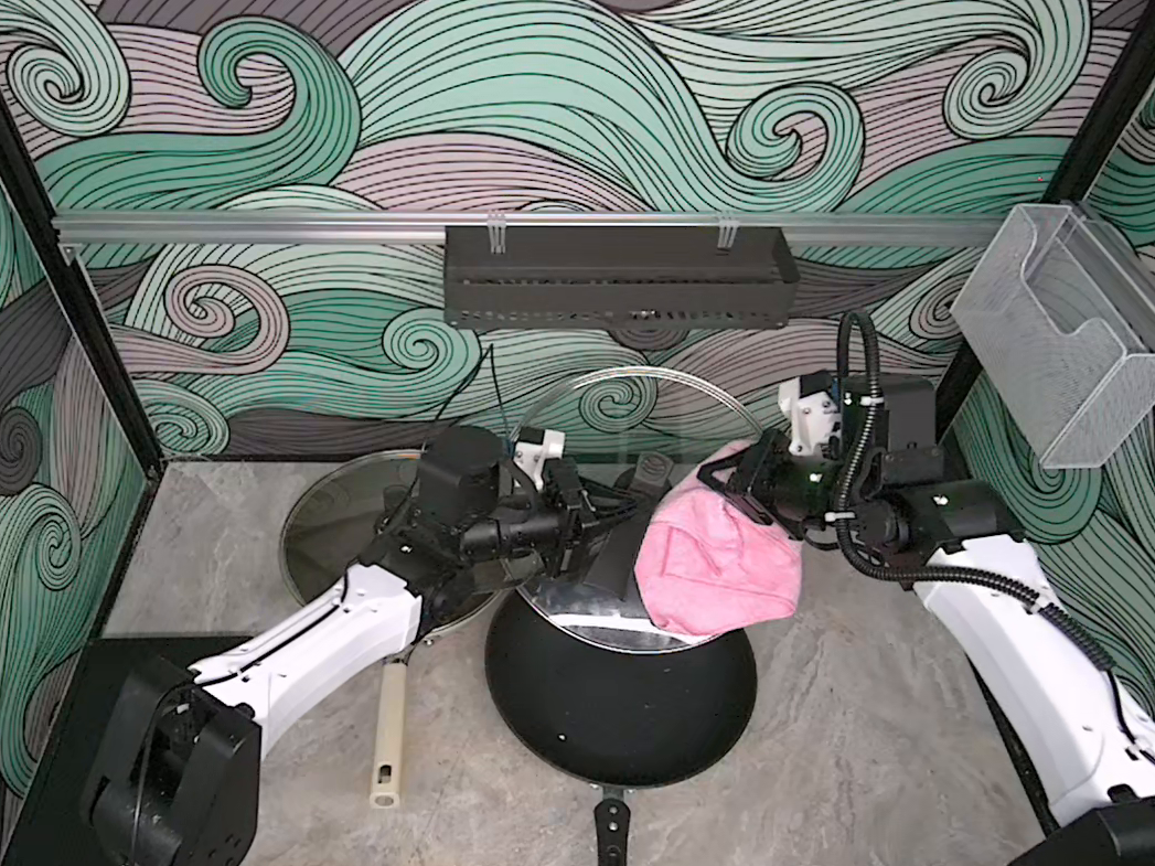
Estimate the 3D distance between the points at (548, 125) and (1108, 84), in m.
0.592
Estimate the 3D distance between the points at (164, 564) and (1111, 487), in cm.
116.9
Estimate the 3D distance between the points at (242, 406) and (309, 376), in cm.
11.0
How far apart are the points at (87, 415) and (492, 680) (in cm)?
67.2
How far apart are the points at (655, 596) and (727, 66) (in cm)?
56.3
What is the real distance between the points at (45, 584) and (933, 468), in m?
0.979
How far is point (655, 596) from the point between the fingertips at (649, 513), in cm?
8.3
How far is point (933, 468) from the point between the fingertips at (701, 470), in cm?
23.0
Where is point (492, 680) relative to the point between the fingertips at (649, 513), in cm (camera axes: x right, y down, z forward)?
-14.8, 18.6, 15.1
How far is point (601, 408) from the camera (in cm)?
121.6
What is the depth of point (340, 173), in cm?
94.2
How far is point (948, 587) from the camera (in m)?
0.530
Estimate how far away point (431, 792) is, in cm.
90.4
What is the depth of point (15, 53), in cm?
84.3
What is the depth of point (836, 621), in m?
1.054
